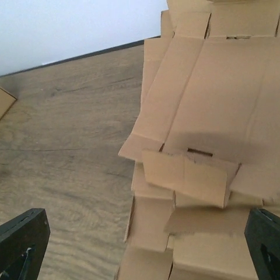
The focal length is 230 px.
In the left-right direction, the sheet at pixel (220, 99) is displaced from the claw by 9 centimetres right.
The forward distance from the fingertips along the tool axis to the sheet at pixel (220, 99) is 21 centimetres.
